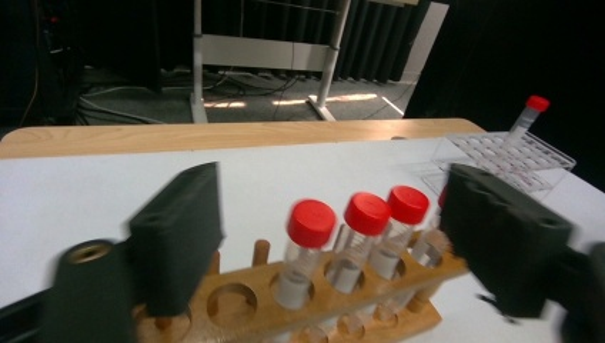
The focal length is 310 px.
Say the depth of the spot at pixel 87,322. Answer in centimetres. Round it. 5 centimetres
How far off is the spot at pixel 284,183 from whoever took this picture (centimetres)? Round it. 36 centimetres
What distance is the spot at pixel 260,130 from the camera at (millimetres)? 480 millimetres
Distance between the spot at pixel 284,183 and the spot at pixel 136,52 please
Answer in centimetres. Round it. 148 centimetres
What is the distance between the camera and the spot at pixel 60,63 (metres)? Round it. 1.36 metres
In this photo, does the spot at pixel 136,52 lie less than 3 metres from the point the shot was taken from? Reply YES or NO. YES
